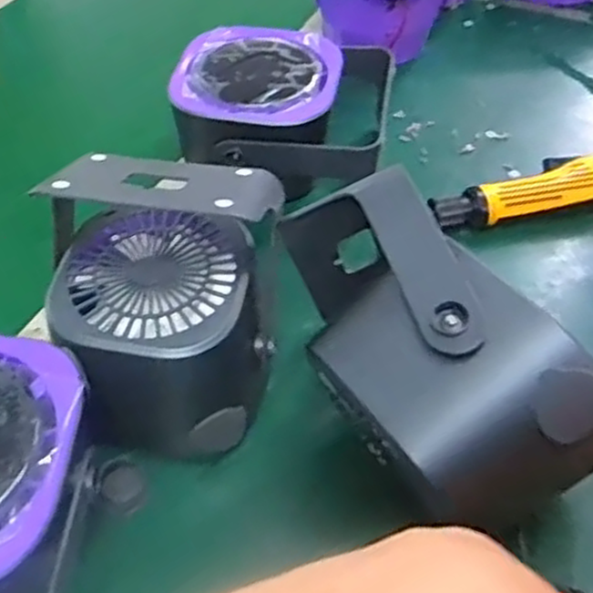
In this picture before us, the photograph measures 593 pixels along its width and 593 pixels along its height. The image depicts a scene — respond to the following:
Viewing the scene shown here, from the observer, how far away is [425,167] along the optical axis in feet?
2.236

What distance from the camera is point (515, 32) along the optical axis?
838 mm

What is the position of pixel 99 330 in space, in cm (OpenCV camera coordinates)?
(-11.9, 2.1, 43.2)

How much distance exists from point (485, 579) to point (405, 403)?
18.9 centimetres

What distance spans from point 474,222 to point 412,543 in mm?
464

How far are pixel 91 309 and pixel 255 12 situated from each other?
6.925ft

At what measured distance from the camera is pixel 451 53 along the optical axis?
0.799m

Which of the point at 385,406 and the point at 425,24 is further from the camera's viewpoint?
the point at 425,24

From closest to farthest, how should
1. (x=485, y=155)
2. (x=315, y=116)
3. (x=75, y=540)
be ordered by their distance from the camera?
1. (x=75, y=540)
2. (x=315, y=116)
3. (x=485, y=155)

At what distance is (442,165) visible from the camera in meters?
0.682

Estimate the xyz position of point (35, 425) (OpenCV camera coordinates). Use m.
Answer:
(-0.143, 0.071, 0.393)

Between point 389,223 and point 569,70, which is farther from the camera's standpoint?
point 569,70

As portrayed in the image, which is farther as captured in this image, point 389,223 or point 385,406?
point 389,223

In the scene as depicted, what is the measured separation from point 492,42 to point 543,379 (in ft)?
1.873

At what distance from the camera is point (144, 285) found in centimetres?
45.9

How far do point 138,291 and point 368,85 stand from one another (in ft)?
1.149

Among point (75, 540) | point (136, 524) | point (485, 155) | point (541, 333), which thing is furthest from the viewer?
point (485, 155)

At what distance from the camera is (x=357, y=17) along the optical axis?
75.8 centimetres

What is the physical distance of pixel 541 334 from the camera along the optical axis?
373 mm

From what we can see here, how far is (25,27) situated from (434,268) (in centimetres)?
185.7

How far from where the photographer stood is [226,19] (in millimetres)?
2292

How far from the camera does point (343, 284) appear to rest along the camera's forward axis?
52.9 centimetres

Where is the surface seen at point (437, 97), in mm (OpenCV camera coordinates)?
(145, -206, 753)
